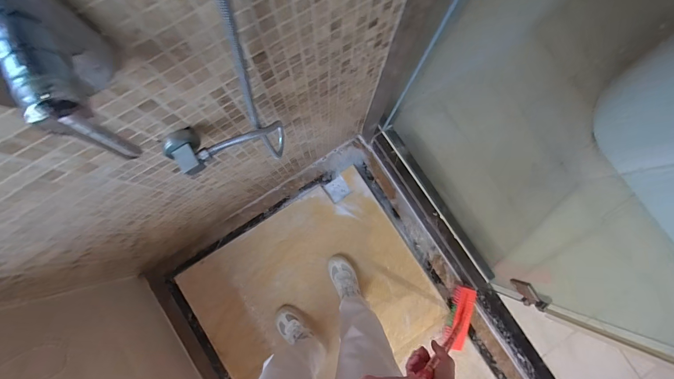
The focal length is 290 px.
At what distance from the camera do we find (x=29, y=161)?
0.371 meters

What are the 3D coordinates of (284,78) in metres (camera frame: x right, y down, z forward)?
(-0.096, -0.205, 0.539)

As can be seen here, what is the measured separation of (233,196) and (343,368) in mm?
652

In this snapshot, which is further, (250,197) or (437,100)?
(437,100)

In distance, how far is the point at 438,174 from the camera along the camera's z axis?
4.408 ft

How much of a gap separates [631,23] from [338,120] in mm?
1762

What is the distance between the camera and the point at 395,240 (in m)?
1.247

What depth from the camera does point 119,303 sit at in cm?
105.0

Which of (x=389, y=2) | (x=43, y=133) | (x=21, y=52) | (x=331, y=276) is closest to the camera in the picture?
(x=21, y=52)

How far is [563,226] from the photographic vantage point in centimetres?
124.8

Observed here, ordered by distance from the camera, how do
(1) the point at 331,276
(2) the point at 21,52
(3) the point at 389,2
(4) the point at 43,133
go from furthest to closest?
(1) the point at 331,276 > (3) the point at 389,2 > (4) the point at 43,133 > (2) the point at 21,52

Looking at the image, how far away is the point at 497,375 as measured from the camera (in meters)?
1.170

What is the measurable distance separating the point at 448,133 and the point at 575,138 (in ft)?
1.814

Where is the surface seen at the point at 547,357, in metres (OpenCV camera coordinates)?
(0.840, 0.673, 1.173)

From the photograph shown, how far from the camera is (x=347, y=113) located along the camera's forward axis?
0.941 m

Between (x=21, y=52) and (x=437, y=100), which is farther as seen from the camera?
(x=437, y=100)

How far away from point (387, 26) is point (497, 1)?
2.525ft

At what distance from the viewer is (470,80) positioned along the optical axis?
48.37 inches

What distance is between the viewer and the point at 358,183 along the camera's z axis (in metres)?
1.277

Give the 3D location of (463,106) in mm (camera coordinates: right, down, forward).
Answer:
(547, -360, 1266)

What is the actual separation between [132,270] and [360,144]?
1.002 m

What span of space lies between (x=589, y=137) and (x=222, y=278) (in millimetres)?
1684
